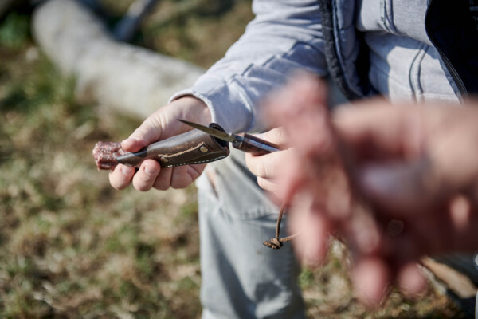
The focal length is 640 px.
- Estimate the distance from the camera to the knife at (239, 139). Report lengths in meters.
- 0.587 m
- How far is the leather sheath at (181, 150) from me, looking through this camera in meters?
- 0.670 m
